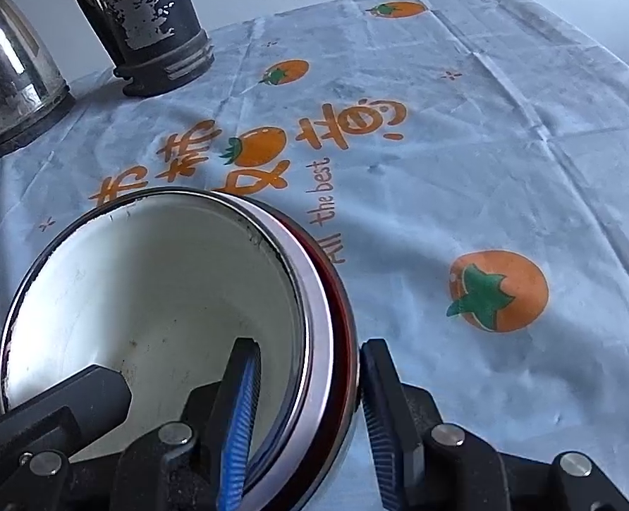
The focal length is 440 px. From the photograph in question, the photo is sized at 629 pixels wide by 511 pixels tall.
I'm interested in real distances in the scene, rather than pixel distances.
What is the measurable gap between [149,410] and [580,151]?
0.31m

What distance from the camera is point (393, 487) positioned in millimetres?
71

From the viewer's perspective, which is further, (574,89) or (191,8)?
(191,8)

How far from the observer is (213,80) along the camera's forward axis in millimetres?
472

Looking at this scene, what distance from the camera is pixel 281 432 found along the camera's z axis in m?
0.10

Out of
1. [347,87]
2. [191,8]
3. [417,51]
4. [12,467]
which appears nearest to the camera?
[12,467]

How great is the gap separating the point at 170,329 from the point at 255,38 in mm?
516

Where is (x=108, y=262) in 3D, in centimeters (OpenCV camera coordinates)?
(-7.7, 0.3, 14.9)

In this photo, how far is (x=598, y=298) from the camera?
188 mm

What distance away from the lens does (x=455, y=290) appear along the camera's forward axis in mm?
213

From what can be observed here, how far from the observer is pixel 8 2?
0.43 m

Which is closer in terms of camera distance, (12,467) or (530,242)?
(12,467)

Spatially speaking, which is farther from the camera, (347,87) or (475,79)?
(347,87)

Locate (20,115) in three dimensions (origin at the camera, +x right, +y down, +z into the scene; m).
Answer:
(-0.427, -0.200, 0.500)

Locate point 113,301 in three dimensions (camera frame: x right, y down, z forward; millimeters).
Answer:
(-77, 18, 154)

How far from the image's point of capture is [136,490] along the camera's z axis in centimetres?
6.2

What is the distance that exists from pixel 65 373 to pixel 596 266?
0.26m

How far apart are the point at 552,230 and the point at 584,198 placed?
4.1 cm

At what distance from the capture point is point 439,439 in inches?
3.05

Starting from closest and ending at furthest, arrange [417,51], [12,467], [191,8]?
[12,467], [417,51], [191,8]

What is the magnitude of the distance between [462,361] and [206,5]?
1796 mm

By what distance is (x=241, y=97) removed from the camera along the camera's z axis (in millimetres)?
420

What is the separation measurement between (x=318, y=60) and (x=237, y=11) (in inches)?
54.94
